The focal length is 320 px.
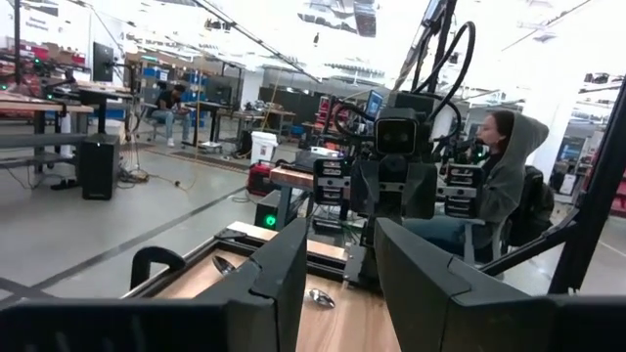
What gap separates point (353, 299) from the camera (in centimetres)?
63.5

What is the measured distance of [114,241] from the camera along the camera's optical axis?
2412mm

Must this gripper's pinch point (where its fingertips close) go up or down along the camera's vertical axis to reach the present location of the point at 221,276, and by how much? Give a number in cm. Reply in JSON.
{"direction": "down", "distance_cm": 17.5}

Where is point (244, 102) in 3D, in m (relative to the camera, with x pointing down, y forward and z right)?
(-1.317, 5.460, -1.224)

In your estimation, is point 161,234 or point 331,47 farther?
point 331,47

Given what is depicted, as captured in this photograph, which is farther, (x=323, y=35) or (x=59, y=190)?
(x=323, y=35)

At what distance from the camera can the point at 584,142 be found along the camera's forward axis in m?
4.710

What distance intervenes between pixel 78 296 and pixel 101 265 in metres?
0.351

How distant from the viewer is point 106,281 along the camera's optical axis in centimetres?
192.0

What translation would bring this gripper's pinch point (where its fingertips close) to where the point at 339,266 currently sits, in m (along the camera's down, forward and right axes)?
(0.185, 0.627, 0.048)

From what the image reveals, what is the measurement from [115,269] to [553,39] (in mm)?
5765

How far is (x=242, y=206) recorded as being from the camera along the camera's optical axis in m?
3.616

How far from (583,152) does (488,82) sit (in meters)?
1.775

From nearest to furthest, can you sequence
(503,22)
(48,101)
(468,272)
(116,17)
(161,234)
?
(468,272) < (161,234) < (48,101) < (503,22) < (116,17)

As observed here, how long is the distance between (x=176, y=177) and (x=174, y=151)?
137.2cm

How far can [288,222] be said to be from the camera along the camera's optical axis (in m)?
2.114

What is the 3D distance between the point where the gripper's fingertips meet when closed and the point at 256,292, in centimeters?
5.5

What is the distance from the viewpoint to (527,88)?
4619mm

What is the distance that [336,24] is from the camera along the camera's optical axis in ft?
16.166

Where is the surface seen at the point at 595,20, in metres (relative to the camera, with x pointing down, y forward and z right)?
(-1.965, 3.893, 3.472)

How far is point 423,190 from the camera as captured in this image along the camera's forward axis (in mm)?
334

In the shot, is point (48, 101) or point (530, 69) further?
point (530, 69)

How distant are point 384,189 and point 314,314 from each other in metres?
0.320

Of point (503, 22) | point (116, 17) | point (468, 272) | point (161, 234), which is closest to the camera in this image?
point (468, 272)

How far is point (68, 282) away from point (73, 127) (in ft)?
7.754

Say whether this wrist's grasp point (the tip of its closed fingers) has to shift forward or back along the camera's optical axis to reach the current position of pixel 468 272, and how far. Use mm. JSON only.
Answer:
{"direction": "back", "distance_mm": 42}

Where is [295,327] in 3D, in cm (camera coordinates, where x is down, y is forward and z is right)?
(3.8, 8.2, -0.5)
